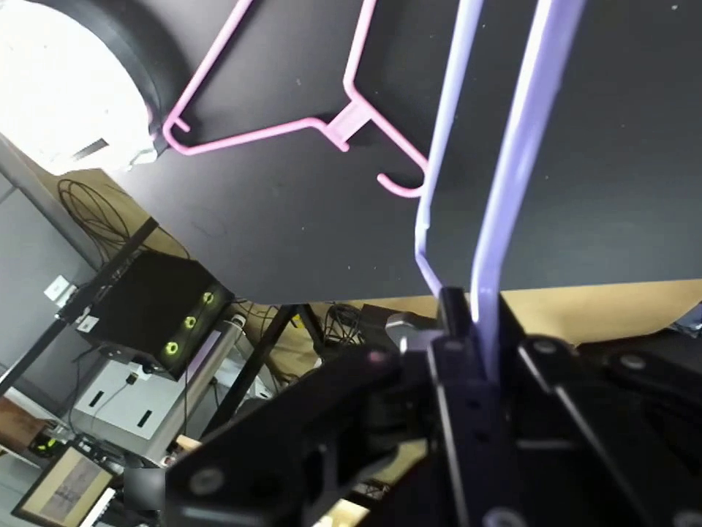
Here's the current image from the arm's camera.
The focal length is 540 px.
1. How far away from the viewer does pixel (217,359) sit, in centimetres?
Approximately 266.3 cm.
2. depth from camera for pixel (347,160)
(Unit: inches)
I'd say 18.3 in.
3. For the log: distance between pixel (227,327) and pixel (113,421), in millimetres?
About 659 mm.
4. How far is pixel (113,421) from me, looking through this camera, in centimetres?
Roughly 254.1 cm from the viewpoint.
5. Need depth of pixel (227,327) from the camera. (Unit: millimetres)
That's 2712 mm.
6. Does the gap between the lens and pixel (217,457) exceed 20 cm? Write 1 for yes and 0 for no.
0
